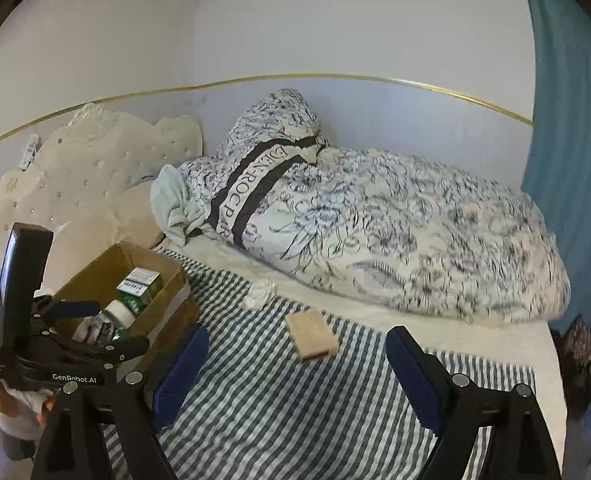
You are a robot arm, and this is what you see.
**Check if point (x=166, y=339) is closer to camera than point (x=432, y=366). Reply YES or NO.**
NO.

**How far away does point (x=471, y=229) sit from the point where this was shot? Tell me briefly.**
56.9 centimeters from the camera.

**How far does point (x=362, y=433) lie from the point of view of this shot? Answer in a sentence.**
I'd say 29.7 centimeters.

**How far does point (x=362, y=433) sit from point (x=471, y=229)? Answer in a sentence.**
I'd say 57.5 centimeters.

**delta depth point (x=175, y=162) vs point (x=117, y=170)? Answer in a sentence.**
Depth difference is 34.8 centimeters.

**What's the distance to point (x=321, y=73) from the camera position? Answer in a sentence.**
It's roughly 109.7 centimeters from the lens.

